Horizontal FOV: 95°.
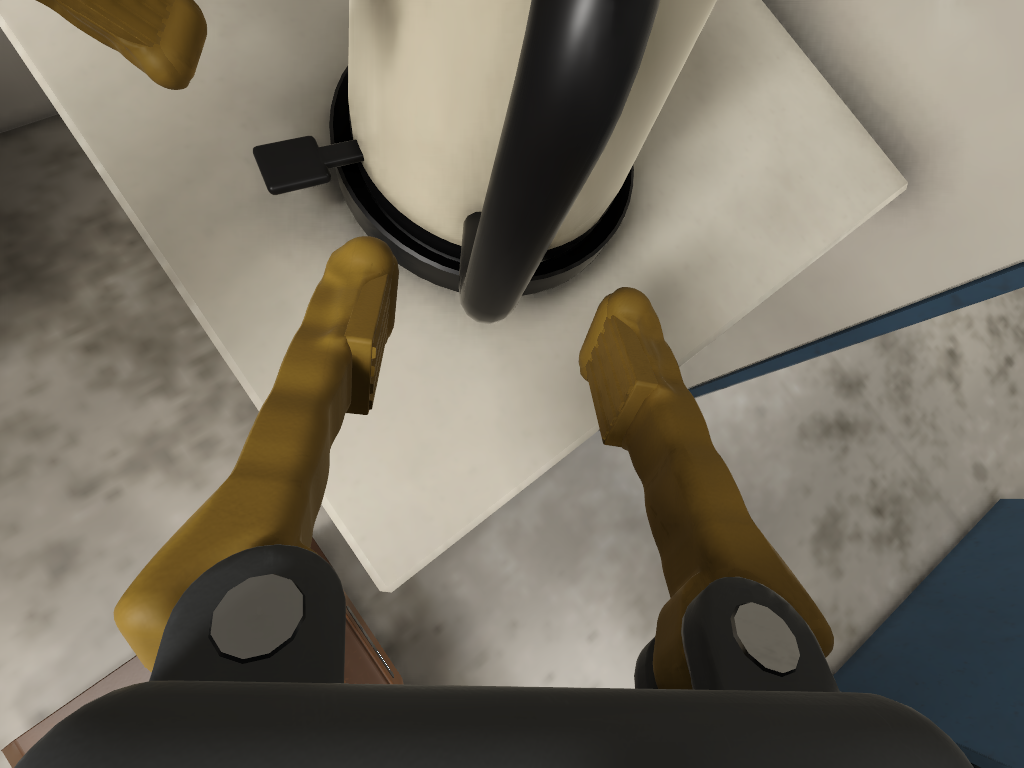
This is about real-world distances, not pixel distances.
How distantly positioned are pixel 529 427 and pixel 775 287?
20.8 centimetres

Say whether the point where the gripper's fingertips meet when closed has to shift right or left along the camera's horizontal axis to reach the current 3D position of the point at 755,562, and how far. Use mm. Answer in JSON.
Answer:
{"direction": "right", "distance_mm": 44}

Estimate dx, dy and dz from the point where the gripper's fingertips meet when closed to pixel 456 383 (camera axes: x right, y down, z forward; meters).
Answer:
(-0.026, 0.020, 0.127)

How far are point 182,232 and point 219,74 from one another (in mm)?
102

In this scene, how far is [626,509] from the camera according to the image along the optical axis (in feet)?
3.969

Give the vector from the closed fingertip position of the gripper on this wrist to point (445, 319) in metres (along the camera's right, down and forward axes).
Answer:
(-0.033, -0.016, 0.134)

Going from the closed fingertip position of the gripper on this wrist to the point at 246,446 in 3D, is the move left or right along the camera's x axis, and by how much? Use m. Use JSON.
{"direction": "left", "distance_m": 0.035}

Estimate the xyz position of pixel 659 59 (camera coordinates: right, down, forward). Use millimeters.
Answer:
(51, -113, 164)

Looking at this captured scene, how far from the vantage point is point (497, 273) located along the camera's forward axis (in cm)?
14.9

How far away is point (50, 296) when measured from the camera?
1026 millimetres

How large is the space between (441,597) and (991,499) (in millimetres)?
1734

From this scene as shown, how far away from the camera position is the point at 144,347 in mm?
1045

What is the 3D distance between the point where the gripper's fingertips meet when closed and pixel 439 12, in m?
0.098

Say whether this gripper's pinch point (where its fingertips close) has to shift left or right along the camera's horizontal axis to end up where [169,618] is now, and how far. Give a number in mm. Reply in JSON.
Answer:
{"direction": "left", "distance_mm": 32}

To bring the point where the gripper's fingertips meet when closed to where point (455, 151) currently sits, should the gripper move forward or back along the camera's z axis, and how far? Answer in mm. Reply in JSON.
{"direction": "forward", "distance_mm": 56}

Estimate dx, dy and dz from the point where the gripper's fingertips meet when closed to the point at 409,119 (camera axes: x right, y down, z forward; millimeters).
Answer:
(-37, -85, 54)

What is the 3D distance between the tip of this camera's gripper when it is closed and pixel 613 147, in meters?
0.112

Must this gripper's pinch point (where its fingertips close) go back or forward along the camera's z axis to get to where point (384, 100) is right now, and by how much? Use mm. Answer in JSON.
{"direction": "forward", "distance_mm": 57}

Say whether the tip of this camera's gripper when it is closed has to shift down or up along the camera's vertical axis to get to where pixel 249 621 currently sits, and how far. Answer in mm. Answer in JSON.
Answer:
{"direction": "down", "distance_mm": 46}

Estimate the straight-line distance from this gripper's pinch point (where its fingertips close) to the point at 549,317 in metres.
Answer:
0.153
